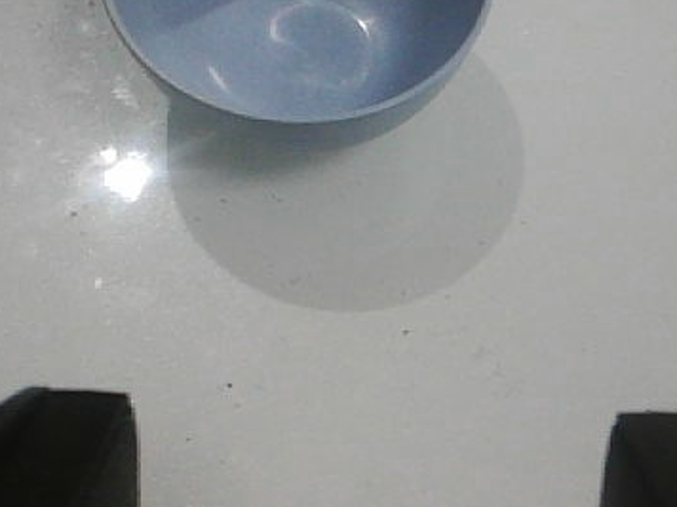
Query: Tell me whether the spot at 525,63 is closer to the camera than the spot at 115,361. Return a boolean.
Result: false
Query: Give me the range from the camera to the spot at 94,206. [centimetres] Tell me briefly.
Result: It's 34.4 centimeters away.
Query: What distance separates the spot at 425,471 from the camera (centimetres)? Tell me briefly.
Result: It's 30.5 centimeters away.
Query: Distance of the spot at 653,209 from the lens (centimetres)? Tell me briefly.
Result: It's 34.7 centimeters away.
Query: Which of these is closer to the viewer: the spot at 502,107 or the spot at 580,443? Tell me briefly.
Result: The spot at 580,443 is closer.
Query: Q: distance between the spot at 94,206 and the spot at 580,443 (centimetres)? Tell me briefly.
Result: My estimate is 19.1 centimeters.
